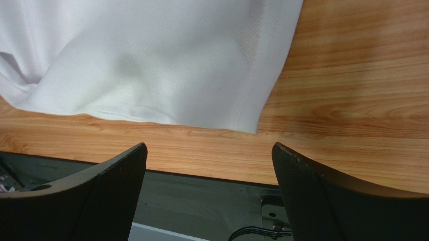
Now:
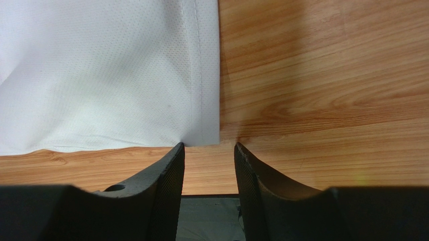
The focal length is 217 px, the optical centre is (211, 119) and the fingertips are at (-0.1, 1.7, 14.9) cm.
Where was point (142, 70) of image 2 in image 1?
[208, 50]
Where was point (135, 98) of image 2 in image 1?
[191, 75]
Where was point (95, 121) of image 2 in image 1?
[144, 92]
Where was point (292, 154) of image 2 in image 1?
[331, 155]
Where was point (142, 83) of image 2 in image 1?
[203, 62]
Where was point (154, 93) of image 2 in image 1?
[211, 74]
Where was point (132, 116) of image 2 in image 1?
[181, 92]
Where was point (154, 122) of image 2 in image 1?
[199, 102]
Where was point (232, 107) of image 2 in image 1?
[286, 102]
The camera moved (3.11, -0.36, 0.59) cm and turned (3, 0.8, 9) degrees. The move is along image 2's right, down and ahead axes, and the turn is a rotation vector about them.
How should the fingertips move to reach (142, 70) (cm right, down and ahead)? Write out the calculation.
In image 1: (208, 50)
Lens distortion: small
Without the rotation = (208, 50) rotated by (-3, -0.8, -9) degrees = (195, 64)
Shift in x = 195 - 142 = 53 px
Pixels from centre = 195 - 211 = -16 px
Depth = (focal length · move right - pixels from centre · move ahead) / shift = (217 · 3.11 - (-16) · 0.59) / 53 = (674.87 - (-9.44)) / 53 = 684.31 / 53 = 12.9 cm
Right of the camera = (x - centre x) · depth / focal length = (142 - 211) · 12.9 / 217 = -4.1 cm
Down from the camera = (y - centre y) · depth / focal length = (70 - 119) · 12.9 / 217 = -2.9 cm
Offset = (right, down, depth) - fingertips = (-4.1, -2.9, 12.9) - (-0.1, 1.7, 14.9) = (-4.0, -4.6, -2.0) cm
If I closed now, would that point be between the fingertips? no
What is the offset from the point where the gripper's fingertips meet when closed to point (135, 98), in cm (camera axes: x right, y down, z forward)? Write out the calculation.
In image 1: (191, 75)
Lens distortion: small
Without the rotation = (191, 75) rotated by (-3, -0.8, -9) degrees = (182, 90)
Shift in x = 182 - 135 = 47 px
Pixels from centre = 182 - 211 = -29 px
Depth = (focal length · move right - pixels from centre · move ahead) / shift = (217 · 3.11 - (-29) · 0.59) / 47 = (674.87 - (-17.11)) / 47 = 691.98 / 47 = 14.7 cm
Right of the camera = (x - centre x) · depth / focal length = (135 - 211) · 14.7 / 217 = -5.1 cm
Down from the camera = (y - centre y) · depth / focal length = (98 - 119) · 14.7 / 217 = -1.4 cm
Offset = (right, down, depth) - fingertips = (-5.1, -1.4, 14.7) - (-0.1, 1.7, 14.9) = (-5.0, -3.1, -0.2) cm
If I closed now, would that point be between the fingertips? no
